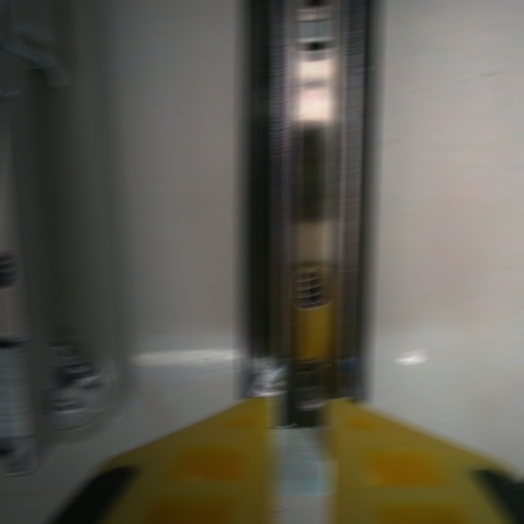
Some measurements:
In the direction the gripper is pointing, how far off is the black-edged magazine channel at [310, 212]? 0.020 metres
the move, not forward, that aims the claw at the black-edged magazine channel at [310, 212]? right by 0.001 metres, up by 0.040 metres
